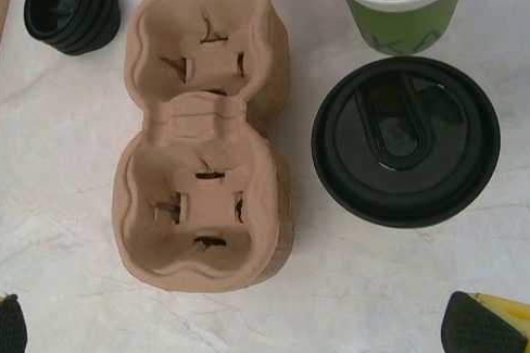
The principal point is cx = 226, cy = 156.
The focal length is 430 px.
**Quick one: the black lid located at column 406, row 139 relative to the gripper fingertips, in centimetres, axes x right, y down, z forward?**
(8.5, -4.3, 11.2)

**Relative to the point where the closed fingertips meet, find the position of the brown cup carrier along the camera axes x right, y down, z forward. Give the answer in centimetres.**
(-1.7, 1.1, 20.5)

